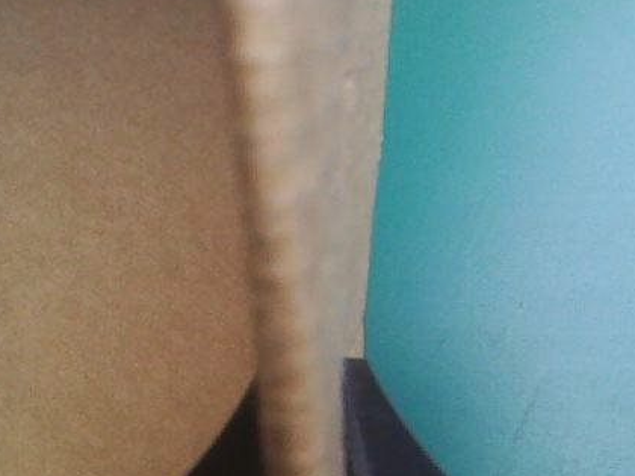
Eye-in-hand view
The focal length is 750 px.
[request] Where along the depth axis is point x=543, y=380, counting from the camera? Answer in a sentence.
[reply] I'd estimate 34.2 centimetres.
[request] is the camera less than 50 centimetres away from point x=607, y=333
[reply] Yep.
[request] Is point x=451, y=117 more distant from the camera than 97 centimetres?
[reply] Nope.
